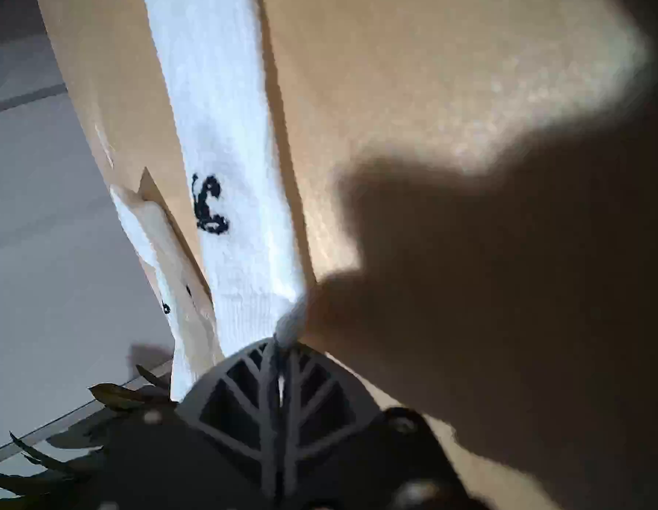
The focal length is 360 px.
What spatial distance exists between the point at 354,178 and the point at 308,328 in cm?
5.5

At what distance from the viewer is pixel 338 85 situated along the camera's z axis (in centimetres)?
7.1

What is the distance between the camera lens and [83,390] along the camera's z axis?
54.52 inches

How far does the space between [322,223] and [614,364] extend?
0.067 meters

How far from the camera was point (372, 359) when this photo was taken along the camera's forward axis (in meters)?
0.103

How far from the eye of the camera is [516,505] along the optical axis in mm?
81

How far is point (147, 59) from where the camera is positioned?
0.139 meters

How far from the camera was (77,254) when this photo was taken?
4.654 feet

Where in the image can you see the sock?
(218, 128)

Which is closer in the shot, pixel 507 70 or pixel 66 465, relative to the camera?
pixel 507 70

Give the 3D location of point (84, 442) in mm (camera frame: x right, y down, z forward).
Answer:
(-939, 744, 1199)

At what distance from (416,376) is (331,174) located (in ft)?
0.179

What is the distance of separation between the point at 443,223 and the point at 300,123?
0.135ft

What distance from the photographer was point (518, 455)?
75mm

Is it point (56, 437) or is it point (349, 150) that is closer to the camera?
point (349, 150)

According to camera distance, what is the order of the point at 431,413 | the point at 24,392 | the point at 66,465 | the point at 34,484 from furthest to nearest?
the point at 24,392 > the point at 66,465 > the point at 34,484 > the point at 431,413

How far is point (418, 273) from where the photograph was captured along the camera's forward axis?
7.7cm

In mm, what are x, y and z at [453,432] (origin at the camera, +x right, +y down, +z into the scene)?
(32, 45, 89)
